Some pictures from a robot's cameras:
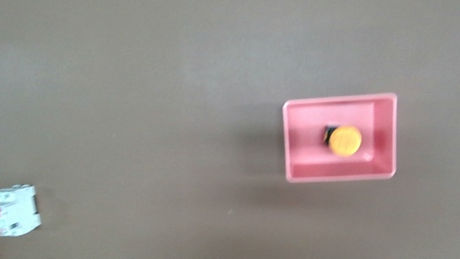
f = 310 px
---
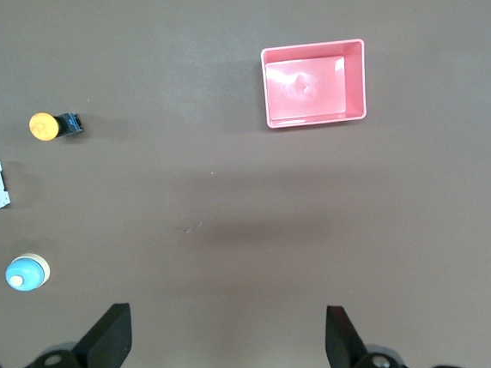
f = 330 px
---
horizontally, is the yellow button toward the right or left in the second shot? left
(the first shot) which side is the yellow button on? right
